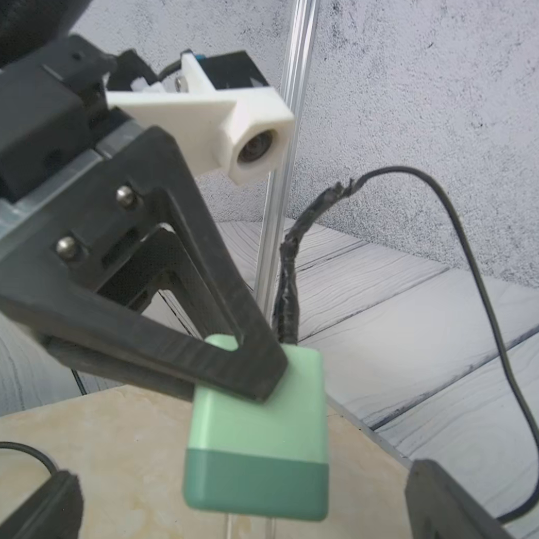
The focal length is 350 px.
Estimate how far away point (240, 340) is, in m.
0.101
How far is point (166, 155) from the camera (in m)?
0.105
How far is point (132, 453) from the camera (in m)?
0.417
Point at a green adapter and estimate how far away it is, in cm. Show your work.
Location: (258, 447)
Opposite edges: (191, 423), (326, 434)
Span in pixels = √((326 − 191)² + (434 − 423)²) = 135 px
True span ≈ 3.9 cm
Distance from the camera = focal length × true span / span in pixels = 350 × 3.9 / 135 = 10.1 cm
